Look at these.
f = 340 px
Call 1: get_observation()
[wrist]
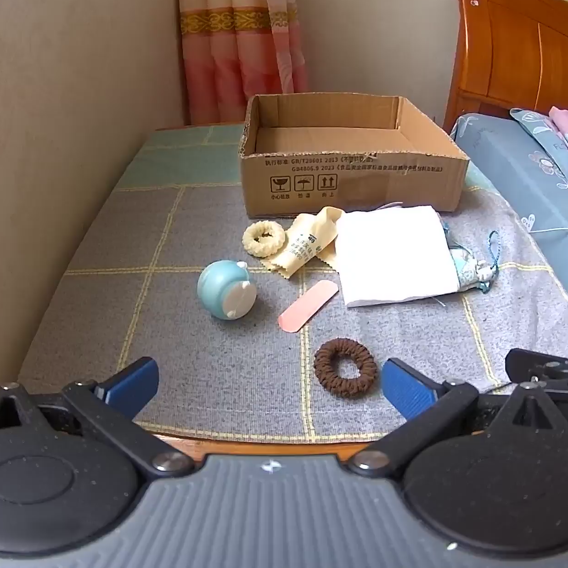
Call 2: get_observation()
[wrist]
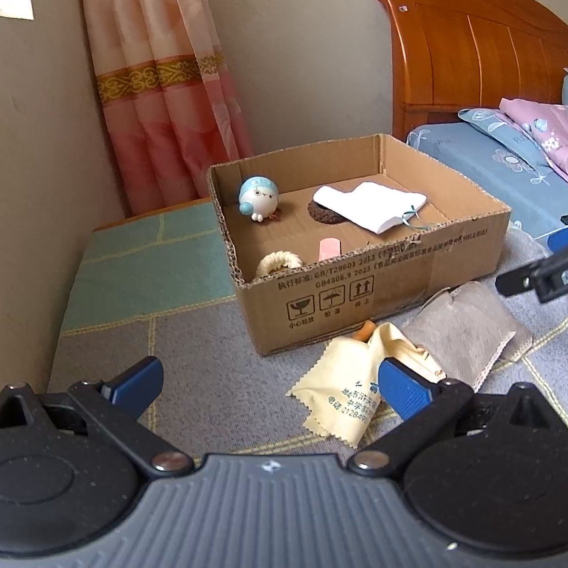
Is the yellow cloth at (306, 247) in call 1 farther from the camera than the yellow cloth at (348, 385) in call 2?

Yes.

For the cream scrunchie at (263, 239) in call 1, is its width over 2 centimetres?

Yes.

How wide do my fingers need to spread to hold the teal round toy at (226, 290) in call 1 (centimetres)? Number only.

4.2

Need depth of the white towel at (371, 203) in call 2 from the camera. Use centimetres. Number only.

36.4

